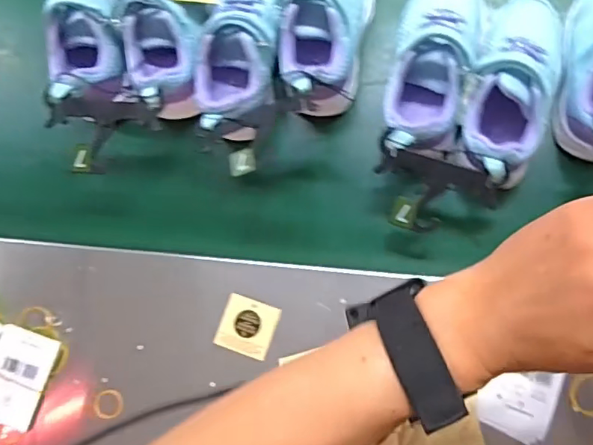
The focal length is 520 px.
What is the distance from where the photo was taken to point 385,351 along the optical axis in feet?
0.772

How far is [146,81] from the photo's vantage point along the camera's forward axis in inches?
18.02

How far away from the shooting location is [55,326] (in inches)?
19.02

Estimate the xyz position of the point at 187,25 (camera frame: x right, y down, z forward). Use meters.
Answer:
(-0.089, -0.167, 0.464)

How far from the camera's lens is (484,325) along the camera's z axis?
8.73 inches

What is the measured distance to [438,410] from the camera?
22.0 centimetres

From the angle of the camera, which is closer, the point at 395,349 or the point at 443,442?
the point at 395,349

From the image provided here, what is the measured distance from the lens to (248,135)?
0.421m

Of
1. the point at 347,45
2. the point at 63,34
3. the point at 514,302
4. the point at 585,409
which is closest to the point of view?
the point at 514,302

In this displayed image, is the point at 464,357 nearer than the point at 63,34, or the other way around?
the point at 464,357

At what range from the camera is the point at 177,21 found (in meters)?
0.460

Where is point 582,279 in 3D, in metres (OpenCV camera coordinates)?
(0.110, 0.022, 0.187)

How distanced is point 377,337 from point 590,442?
0.430 m

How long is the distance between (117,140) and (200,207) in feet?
0.303

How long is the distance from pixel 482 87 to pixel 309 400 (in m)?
0.281

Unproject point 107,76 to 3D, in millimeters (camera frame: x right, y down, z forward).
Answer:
(-160, -126, 483)

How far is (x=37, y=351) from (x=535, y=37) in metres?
0.494

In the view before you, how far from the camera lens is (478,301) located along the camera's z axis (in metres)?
0.225

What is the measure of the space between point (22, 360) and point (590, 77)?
52.4 cm

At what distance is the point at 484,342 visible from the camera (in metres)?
0.222

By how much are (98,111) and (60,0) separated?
0.098m

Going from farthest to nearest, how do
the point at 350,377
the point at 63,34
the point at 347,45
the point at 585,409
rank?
the point at 63,34 → the point at 347,45 → the point at 585,409 → the point at 350,377

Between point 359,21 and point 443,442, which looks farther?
point 359,21
